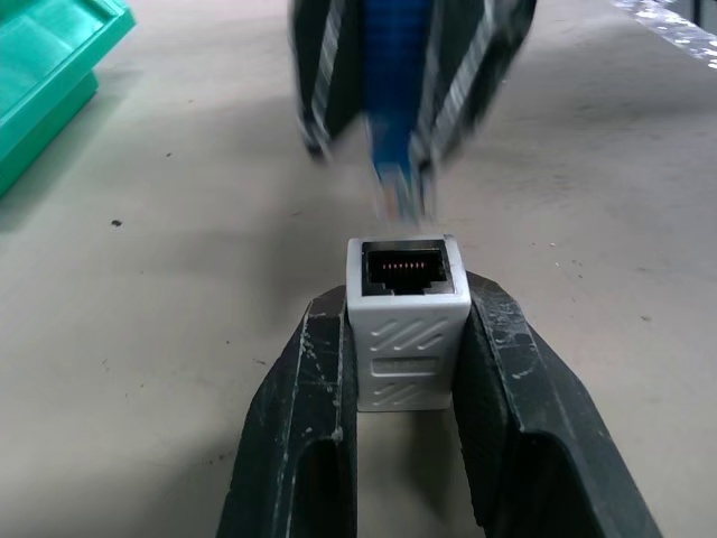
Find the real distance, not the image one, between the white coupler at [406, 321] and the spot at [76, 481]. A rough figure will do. Around 7 cm, point to point.
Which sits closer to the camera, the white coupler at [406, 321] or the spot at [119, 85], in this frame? I'd say the white coupler at [406, 321].
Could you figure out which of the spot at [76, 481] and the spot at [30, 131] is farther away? It's the spot at [30, 131].
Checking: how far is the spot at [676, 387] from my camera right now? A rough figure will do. I'd estimate 9 cm.
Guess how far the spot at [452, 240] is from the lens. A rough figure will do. Roughly 9 cm.
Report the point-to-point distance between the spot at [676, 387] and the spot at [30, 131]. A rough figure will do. Close to 21 cm.
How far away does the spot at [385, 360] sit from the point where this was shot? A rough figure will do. I'd say 8 cm.
